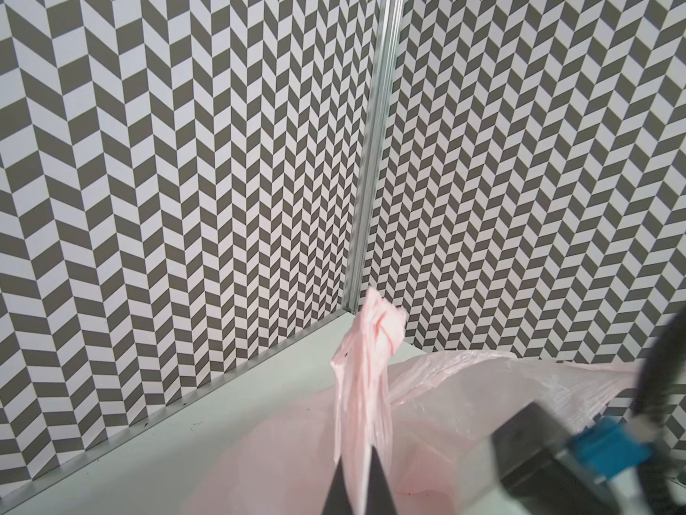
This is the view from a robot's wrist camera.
What is the distance between the camera and the surface at <67, 61>, in meters? Just the number.
0.28
What's the z-distance of the surface at <314, 41> from the camera, in meters? Just the number.
0.49
How far away from the viewer does the surface at <342, 59> sit, in meters? Just the number.
0.55
